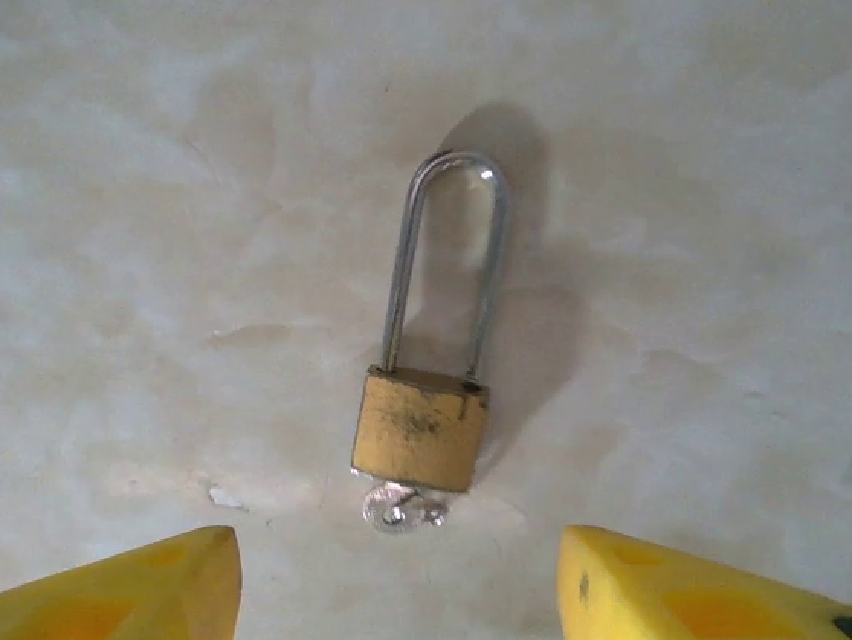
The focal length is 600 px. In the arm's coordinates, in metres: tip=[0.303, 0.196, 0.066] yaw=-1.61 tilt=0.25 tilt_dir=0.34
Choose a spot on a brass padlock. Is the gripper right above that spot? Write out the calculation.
Brass padlock: at (422, 419)
Going straight down, the gripper lands at: (415, 432)
Error right in the image: about 0.002 m
Error up in the image: about 0.003 m
Image right, in the arm's axes = (cos(yaw), sin(yaw)) = (cos(-1.61), sin(-1.61)) = (-0.039, -0.999)
Image up, in the arm's axes = (-sin(yaw), cos(yaw)) = (0.999, -0.039)
Move = error right * image right + error up * image up = 0.002 * (-0.039, -0.999) + 0.003 * (0.999, -0.039) = (0.003, -0.002) m
Target = tip + move = (0.303, 0.196) + (0.003, -0.002) = (0.306, 0.194) m
Distance to move = sqrt(0.003^2 + (-0.002)^2) = 0.004 m
Lined up (within 0.02 m)? 0.004 < 0.02, so yes
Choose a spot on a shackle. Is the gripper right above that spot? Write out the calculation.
Shackle: at (443, 162)
Going straight down, the gripper lands at: (415, 432)
Error right in the image: about 0.006 m
Error up in the image: about 0.062 m
Image right, in the arm's axes = (cos(yaw), sin(yaw)) = (cos(-1.61), sin(-1.61)) = (-0.039, -0.999)
Image up, in the arm's axes = (-sin(yaw), cos(yaw)) = (0.999, -0.039)
Move = error right * image right + error up * image up = 0.006 * (-0.039, -0.999) + 0.062 * (0.999, -0.039) = (0.062, -0.008) m
Target = tip + move = (0.303, 0.196) + (0.062, -0.008) = (0.365, 0.188) m
Distance to move = sqrt(0.062^2 + (-0.008)^2) = 0.063 m
Lined up (within 0.02 m)? 0.063 >= 0.02, so no
